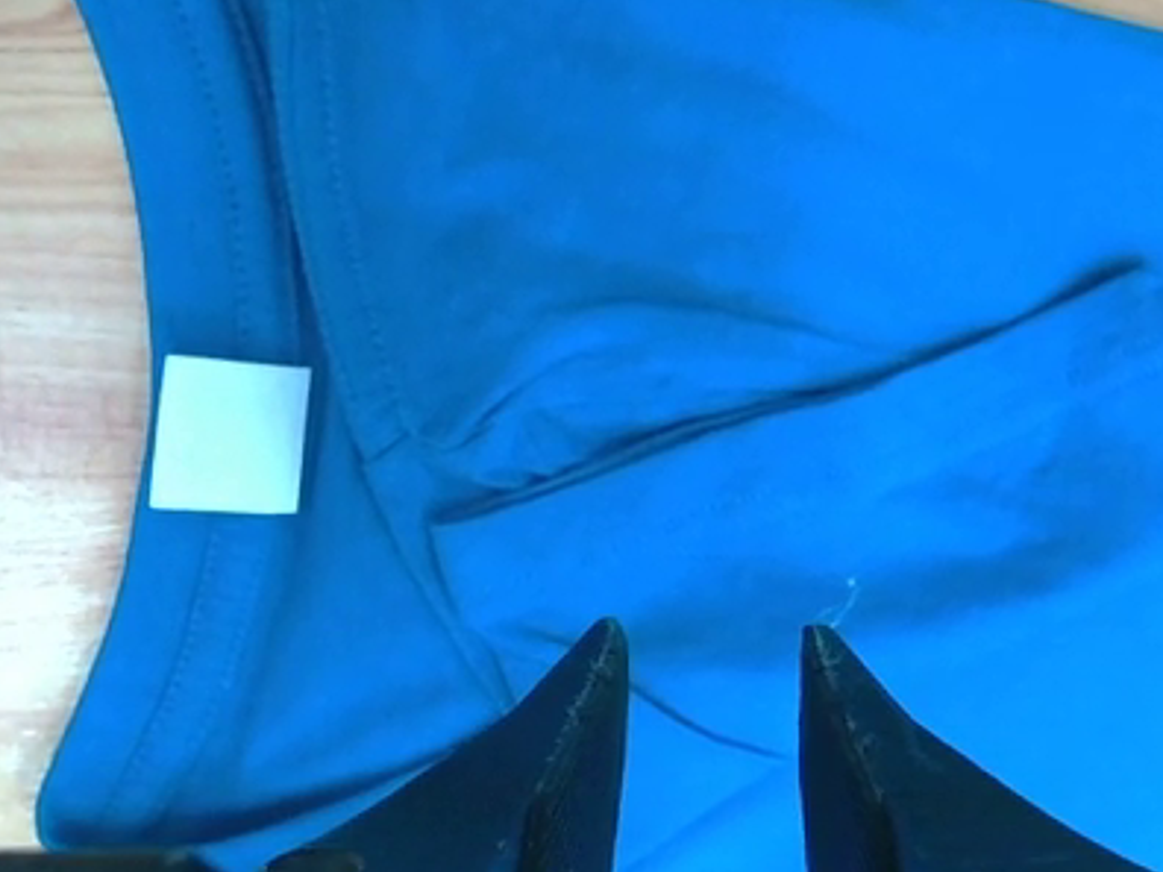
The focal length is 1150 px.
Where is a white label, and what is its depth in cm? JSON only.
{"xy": [233, 418], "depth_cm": 19.0}
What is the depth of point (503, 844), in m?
0.079
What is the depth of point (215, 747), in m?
0.204
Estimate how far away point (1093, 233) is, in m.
0.252
